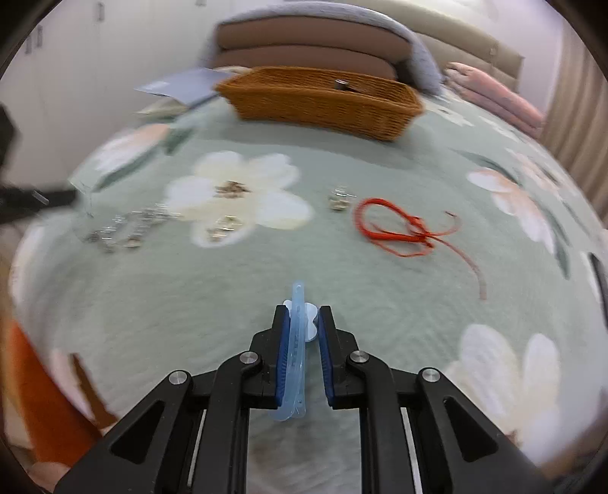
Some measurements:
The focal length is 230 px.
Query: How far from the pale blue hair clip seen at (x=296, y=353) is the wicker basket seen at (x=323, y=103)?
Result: That's roughly 26 centimeters.
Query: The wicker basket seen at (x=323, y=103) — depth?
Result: 24 centimeters or so.
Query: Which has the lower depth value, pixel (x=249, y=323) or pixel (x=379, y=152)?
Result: Pixel (x=249, y=323) is closer.
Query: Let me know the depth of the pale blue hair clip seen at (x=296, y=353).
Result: Somewhere near 11 centimeters.
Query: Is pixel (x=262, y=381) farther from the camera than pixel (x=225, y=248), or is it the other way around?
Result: It would be pixel (x=225, y=248).
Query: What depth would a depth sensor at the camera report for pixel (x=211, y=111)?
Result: Roughly 34 centimeters.
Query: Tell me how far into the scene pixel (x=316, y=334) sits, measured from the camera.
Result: It's about 12 centimeters away.
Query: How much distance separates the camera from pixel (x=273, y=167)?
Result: About 22 centimeters from the camera.
